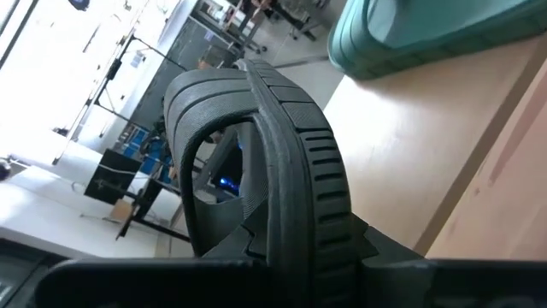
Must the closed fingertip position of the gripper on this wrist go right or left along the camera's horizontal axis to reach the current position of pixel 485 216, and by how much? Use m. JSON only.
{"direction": "right", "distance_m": 0.101}

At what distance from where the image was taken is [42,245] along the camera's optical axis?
10.420 ft

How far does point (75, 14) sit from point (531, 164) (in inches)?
180.64

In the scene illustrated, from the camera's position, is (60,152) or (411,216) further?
(60,152)

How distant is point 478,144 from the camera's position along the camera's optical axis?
0.167m

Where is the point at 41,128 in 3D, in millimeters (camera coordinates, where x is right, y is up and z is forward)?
(-3191, 378, 3736)

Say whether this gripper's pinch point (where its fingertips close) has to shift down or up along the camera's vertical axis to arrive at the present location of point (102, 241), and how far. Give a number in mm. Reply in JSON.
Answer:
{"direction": "down", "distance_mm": 1068}

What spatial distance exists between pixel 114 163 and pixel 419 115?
3.260 meters

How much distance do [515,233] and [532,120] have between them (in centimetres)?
6.4

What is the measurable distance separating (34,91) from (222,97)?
4789 mm

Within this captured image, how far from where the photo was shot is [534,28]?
16.2cm

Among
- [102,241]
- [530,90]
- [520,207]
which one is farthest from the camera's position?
[102,241]

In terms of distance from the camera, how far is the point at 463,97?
191 mm

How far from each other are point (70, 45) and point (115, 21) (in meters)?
0.659

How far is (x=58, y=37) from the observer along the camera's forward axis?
3.483 m

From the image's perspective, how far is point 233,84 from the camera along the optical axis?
98mm

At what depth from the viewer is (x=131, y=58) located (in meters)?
3.631

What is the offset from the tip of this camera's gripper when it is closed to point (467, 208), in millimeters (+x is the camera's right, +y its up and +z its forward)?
(99, -10, 45)

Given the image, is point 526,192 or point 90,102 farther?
point 90,102

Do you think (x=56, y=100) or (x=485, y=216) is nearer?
(x=485, y=216)

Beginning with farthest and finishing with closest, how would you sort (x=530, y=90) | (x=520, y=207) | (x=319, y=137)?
(x=530, y=90)
(x=520, y=207)
(x=319, y=137)

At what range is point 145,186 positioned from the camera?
2.883 m

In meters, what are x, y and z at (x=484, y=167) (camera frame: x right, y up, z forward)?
(0.120, -0.006, 0.157)

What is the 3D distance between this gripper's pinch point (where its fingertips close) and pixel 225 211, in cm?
5.8

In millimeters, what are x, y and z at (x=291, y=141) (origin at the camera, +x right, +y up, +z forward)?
(4, 4, 73)

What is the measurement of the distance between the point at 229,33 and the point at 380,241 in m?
4.000

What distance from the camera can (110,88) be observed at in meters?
3.686
